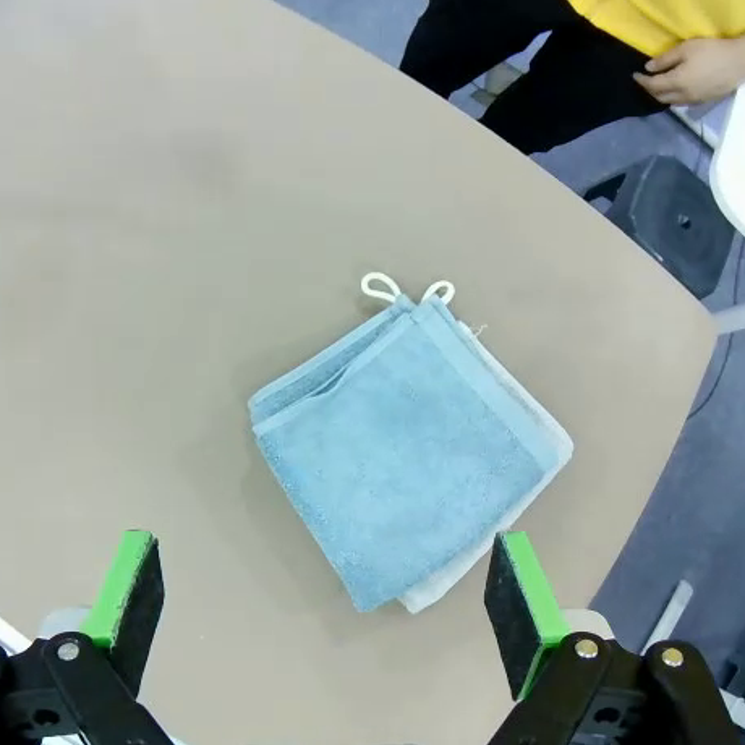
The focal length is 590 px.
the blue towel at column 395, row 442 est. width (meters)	0.181
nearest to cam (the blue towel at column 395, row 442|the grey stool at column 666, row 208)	blue towel
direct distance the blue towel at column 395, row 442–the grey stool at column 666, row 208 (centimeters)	96.9
